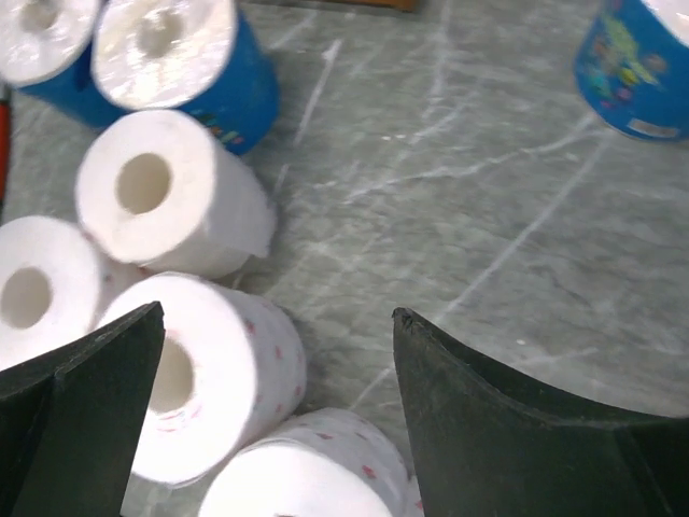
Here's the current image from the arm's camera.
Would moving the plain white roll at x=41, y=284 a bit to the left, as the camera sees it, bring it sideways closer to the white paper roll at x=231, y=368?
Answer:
no
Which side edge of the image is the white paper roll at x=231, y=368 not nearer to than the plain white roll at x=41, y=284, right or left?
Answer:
left
